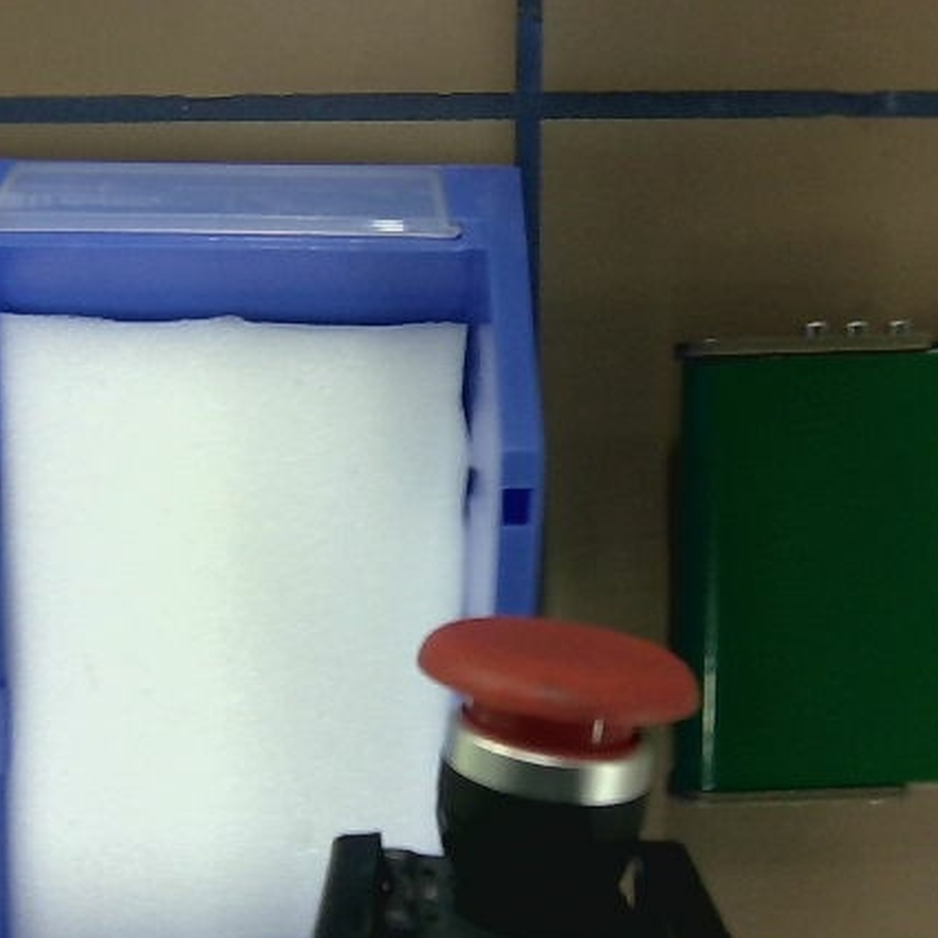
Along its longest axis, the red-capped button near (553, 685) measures 0.042 m.
